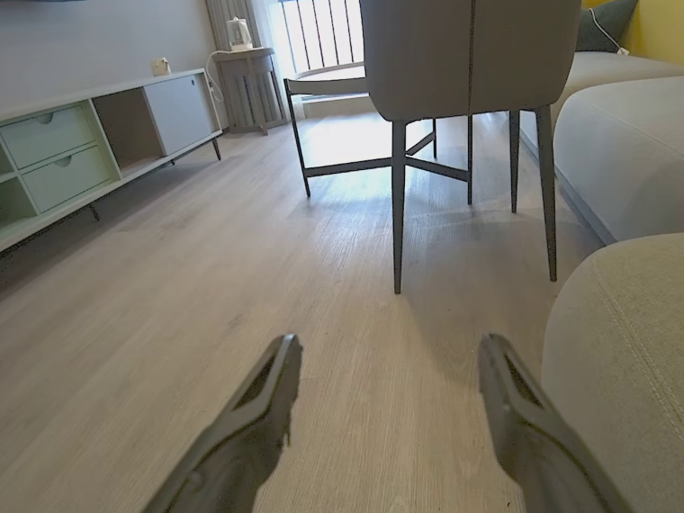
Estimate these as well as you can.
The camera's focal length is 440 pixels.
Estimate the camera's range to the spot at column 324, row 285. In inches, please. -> 49.3in.
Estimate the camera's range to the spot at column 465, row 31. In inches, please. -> 32.7in.
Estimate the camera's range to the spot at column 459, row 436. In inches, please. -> 27.5in.
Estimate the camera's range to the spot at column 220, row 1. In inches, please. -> 148.2in.
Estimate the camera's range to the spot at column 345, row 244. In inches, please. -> 58.4in.
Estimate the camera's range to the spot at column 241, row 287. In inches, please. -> 52.5in.
